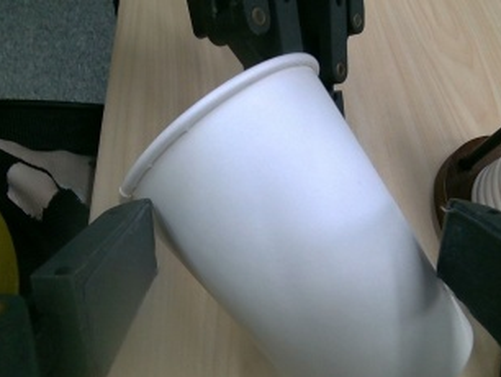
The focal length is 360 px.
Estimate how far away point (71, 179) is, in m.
0.24
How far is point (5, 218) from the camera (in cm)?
21.9
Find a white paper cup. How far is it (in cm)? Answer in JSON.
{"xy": [287, 231], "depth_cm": 8.0}
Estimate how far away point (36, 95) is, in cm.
94.0
